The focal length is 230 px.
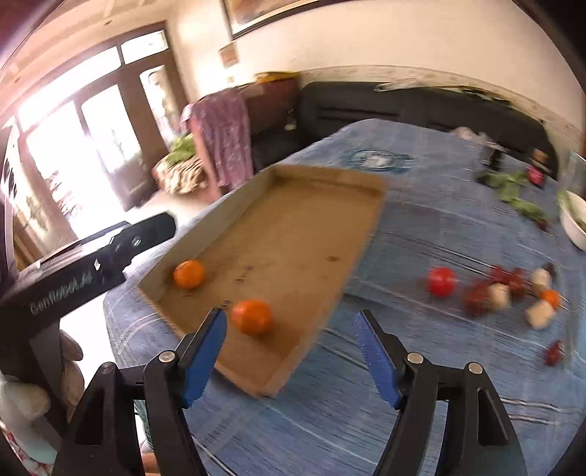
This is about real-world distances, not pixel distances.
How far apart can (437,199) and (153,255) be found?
0.454 m

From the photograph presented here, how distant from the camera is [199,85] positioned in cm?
230.8

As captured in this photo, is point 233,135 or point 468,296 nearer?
point 468,296

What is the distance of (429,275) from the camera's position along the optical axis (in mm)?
207

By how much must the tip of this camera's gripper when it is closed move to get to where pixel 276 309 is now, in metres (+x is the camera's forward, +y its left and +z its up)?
(0.084, 0.014, -0.018)

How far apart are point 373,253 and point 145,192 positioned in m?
3.282

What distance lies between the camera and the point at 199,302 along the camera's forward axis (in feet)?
0.767

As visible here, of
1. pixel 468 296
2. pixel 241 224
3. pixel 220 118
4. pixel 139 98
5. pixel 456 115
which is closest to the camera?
pixel 468 296

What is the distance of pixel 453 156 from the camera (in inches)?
15.35

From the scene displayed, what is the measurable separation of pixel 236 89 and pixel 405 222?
59.59 inches

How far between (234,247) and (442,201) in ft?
1.046

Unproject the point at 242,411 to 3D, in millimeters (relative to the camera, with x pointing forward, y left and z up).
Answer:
(140, 37, -123)

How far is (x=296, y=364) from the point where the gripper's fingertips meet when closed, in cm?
4.3

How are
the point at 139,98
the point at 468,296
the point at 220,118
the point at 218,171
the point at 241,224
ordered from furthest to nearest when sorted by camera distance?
the point at 139,98, the point at 218,171, the point at 220,118, the point at 241,224, the point at 468,296

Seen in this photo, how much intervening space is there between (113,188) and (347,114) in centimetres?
294.1

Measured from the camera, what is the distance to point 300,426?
131mm

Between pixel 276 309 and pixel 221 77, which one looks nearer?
pixel 276 309

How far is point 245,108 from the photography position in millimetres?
1254

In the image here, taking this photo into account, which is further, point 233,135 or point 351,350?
point 233,135

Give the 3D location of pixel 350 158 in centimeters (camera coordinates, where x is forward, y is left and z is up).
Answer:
(42.9, -12.7, 19.7)

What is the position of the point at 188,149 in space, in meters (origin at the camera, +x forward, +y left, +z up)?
(2.036, 1.067, 1.092)

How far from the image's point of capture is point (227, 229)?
31.9cm

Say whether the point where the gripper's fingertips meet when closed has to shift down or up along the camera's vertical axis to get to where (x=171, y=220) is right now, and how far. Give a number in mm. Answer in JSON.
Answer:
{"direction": "up", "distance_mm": 58}

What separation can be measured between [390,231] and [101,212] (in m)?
3.377

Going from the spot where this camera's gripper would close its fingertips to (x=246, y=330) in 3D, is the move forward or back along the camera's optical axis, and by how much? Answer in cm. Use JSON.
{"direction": "forward", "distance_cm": 5.1}

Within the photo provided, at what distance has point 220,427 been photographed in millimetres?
130

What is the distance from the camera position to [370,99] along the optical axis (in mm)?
1112
